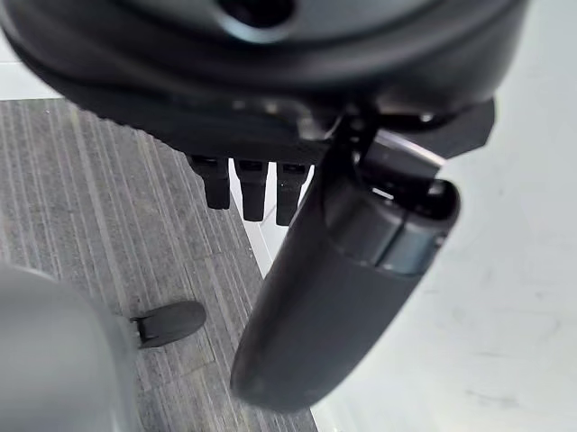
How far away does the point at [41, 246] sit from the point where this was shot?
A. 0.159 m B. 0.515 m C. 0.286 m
B. 0.515 m
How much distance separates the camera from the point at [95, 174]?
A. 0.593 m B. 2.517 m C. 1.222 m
A. 0.593 m
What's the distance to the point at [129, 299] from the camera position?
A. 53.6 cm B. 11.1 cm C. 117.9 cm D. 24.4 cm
A. 53.6 cm
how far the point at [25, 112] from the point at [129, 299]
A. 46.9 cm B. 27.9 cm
A. 46.9 cm
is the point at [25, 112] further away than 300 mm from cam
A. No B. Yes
B. Yes
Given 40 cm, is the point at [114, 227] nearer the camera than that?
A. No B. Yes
A. No
